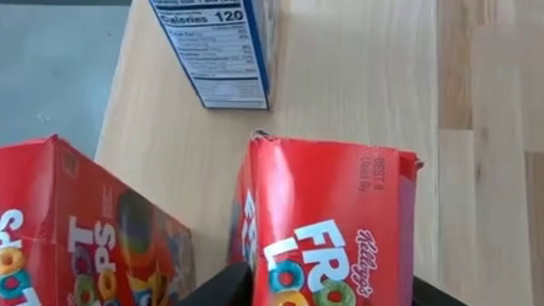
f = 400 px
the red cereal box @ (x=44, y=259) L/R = Left.
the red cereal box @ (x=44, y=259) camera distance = 4 inches.
